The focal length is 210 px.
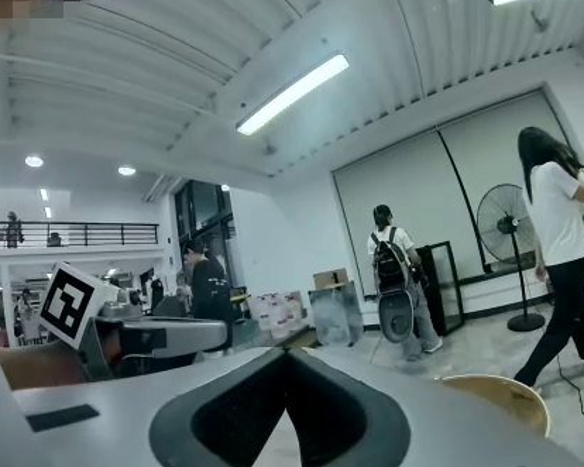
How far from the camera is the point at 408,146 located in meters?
2.87

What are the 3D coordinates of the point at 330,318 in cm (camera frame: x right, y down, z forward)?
(52.9, 114.1, 275.0)

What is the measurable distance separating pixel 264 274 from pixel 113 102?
3625 millimetres

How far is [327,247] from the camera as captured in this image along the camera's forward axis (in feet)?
11.36

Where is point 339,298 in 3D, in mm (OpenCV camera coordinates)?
(620, 844, 2693)

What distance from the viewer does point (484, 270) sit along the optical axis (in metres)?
2.25

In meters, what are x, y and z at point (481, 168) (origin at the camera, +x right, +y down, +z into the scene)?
(2.531, -0.892, 2.286)

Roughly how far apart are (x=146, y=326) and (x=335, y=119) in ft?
10.43

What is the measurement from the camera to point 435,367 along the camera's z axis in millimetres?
1507

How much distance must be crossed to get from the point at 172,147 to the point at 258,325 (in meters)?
2.98

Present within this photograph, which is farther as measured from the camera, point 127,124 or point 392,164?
point 392,164

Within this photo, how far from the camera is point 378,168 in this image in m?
3.15

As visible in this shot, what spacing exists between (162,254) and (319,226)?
652.5 centimetres

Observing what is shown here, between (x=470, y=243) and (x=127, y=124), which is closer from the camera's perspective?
(x=127, y=124)

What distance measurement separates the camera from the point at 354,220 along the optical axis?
338.6 cm

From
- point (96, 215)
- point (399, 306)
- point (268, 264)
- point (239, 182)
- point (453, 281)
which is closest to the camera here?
point (399, 306)

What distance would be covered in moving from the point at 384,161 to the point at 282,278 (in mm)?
2678

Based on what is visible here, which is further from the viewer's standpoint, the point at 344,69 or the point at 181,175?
the point at 181,175

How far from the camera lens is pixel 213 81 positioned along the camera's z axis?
5.677 feet

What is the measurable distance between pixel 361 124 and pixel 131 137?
3.10 meters

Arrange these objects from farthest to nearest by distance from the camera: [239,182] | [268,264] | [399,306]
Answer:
1. [268,264]
2. [239,182]
3. [399,306]

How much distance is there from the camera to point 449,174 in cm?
254.4

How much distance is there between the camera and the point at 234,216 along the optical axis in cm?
480.5
